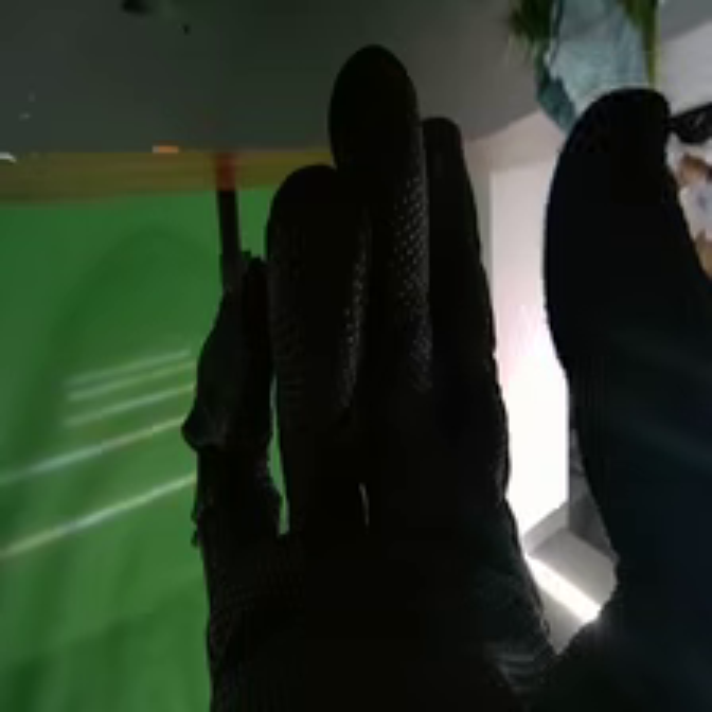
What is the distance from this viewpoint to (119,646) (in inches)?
43.39

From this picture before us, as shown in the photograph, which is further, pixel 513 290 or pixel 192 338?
pixel 513 290

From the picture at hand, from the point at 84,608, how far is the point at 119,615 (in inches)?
3.58

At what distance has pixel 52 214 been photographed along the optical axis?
0.97m

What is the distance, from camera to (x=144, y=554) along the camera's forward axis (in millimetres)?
1130

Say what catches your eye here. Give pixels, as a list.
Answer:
- bluish flower (592, 61)

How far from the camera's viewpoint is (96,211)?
40.18 inches

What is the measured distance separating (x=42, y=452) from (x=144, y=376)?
0.881 feet

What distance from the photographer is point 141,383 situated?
111.0cm

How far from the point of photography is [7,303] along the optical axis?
3.072 ft

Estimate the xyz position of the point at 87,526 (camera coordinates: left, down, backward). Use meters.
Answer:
(0.800, 0.286, -1.046)

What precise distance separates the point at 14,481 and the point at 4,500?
32 mm

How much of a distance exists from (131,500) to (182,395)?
0.753ft

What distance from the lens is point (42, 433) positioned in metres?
0.98

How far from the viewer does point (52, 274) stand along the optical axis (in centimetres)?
98.0

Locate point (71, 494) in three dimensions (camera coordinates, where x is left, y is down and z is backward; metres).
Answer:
(0.829, 0.228, -1.024)

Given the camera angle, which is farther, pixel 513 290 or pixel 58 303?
pixel 513 290
